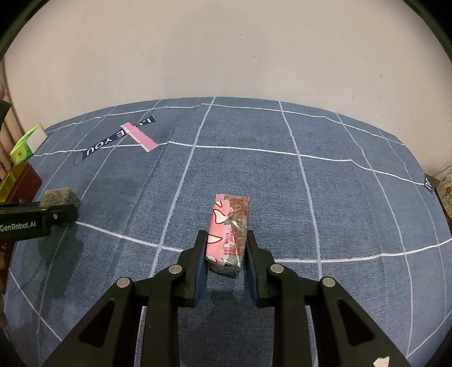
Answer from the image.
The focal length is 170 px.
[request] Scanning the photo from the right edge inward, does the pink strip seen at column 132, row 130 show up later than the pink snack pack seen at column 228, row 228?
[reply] yes
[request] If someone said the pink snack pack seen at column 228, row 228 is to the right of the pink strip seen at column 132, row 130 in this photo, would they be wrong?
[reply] no
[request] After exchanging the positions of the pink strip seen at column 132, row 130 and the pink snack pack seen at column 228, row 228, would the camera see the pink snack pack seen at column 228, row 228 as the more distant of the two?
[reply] yes
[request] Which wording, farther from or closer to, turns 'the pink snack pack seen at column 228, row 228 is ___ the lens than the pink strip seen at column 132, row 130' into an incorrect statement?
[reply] farther from
